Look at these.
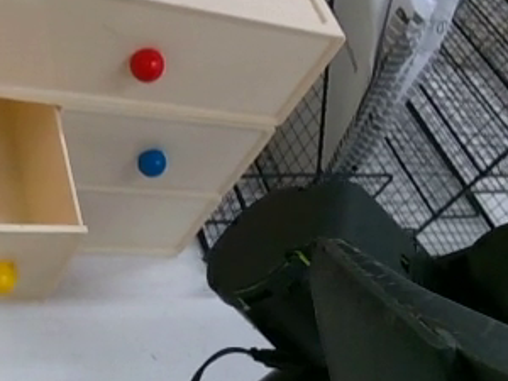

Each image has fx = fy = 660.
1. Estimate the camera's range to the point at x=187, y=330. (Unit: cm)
51.2 centimetres
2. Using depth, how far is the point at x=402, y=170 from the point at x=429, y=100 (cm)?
17.6 centimetres
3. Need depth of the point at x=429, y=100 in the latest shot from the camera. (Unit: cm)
92.7 centimetres
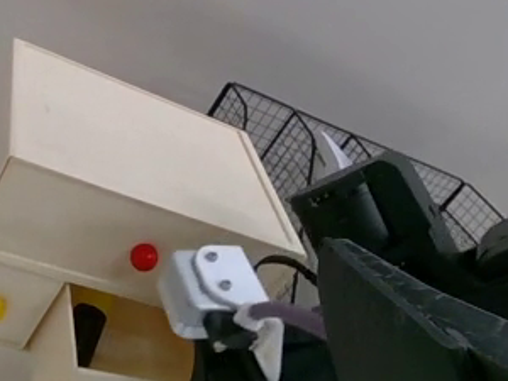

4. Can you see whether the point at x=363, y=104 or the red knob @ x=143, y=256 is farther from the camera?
the point at x=363, y=104
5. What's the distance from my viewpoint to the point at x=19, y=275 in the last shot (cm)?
43.0 centimetres
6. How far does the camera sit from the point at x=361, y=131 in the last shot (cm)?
90.3 centimetres
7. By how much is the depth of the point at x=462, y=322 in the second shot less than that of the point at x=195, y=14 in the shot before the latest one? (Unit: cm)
25.0 centimetres
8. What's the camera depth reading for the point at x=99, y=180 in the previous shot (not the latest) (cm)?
43.7 centimetres
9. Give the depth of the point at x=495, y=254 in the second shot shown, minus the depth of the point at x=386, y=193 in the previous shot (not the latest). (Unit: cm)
-39.7 centimetres
